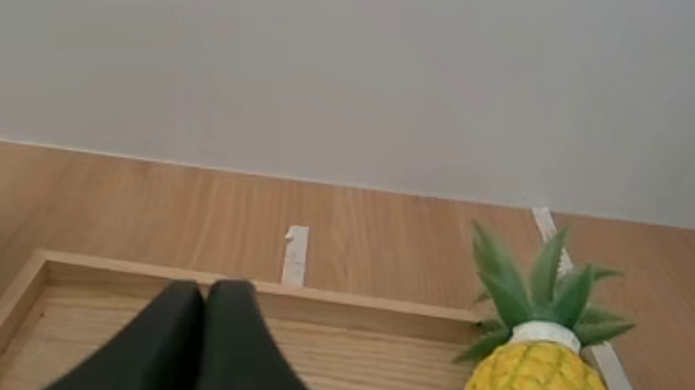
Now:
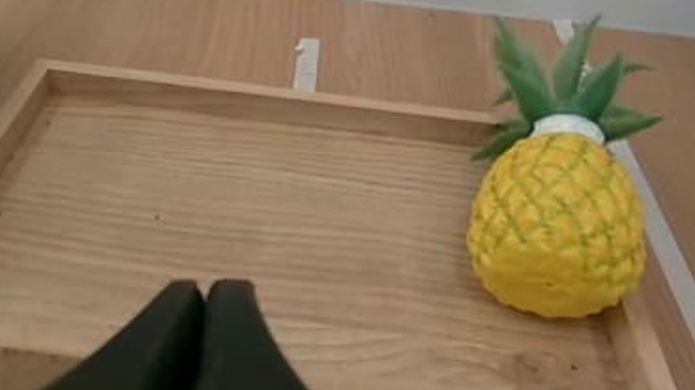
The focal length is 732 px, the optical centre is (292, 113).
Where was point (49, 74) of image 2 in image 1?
[47, 265]
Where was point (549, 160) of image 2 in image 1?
[527, 372]
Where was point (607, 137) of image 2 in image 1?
[584, 344]
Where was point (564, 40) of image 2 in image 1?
[543, 231]
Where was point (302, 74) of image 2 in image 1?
[291, 263]
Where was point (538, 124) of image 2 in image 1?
[516, 331]
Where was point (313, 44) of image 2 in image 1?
[302, 232]
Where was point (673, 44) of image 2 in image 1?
[648, 233]
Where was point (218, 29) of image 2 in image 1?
[211, 215]
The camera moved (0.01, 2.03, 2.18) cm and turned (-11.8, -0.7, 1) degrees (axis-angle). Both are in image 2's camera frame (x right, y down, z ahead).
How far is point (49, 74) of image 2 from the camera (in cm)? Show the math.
Match in image 1: (47, 265)
Lens distortion: small
Without the rotation = (47, 265) rotated by (11.8, 0.7, -1) degrees = (63, 116)
Parallax in y = 116 - 74 = 42 px
Pixels from centre = 116 - 113 = 3 px
Depth = (focal length × move down - pixels from centre × move ahead) / parallax = (732 × 2.03 - 3 × 2.18) / 42 = (1485.96 - 6.54) / 42 = 1479.42 / 42 = 35.2 cm
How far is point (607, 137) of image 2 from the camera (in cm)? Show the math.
Match in image 1: (584, 344)
Lens distortion: small
Without the rotation = (584, 344) rotated by (11.8, 0.7, -1) degrees = (585, 182)
Parallax in y = 182 - 137 = 45 px
Pixels from centre = 182 - 113 = 69 px
Depth = (focal length × move down - pixels from centre × move ahead) / parallax = (732 × 2.03 - 69 × 2.18) / 45 = (1485.96 - 150.42) / 45 = 1335.54 / 45 = 29.7 cm
